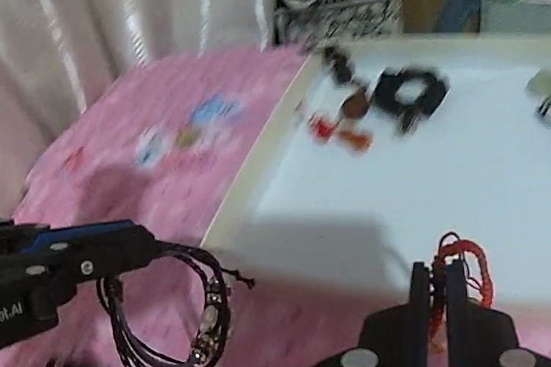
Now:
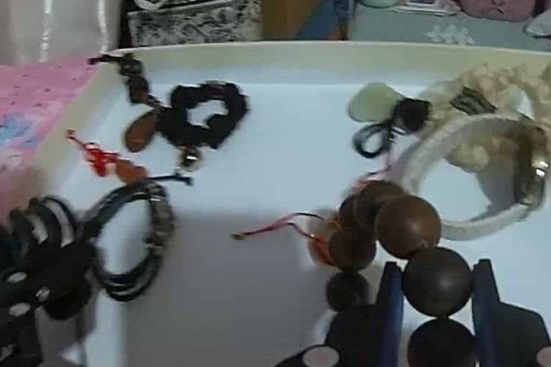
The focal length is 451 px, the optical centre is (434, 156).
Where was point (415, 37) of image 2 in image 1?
[544, 28]
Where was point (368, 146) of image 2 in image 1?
[549, 115]
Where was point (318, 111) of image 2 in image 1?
[500, 90]
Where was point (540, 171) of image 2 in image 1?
out of view
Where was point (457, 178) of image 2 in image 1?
out of view
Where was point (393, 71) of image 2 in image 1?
out of view
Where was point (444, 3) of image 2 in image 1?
out of view
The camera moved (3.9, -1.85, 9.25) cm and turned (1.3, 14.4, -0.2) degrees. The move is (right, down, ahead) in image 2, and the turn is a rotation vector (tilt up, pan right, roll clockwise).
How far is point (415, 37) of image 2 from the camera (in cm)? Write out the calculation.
Same point in image 1: (544, 28)
Lens distortion: too large to triangulate
Depth ≈ 95.3 cm
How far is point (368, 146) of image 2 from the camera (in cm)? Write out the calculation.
Same point in image 1: (549, 115)
Lens distortion: small
Without the rotation = (549, 115) rotated by (-1.3, -14.4, 0.2) degrees = (433, 127)
Disparity in x = 433 - 368 = 65 px
Pixels from centre = 433 - 434 = -1 px
Depth = (focal length × move right - pixels from centre × move ahead) / disparity = (451 × 3.9 - (-1) × 9.25) / 65 = (1758.9 - (-9.25)) / 65 = 1768.15 / 65 = 27.2 cm
